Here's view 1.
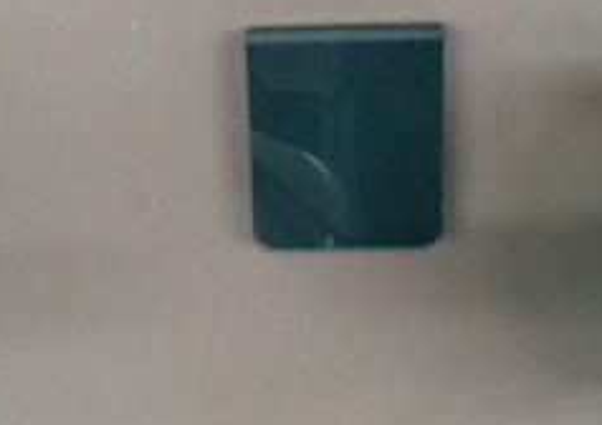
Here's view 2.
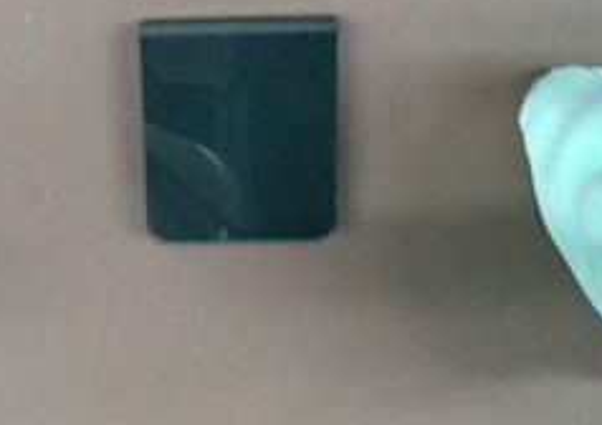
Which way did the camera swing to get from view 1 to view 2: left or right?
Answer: Right.
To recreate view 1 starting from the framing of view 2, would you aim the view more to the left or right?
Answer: Left.
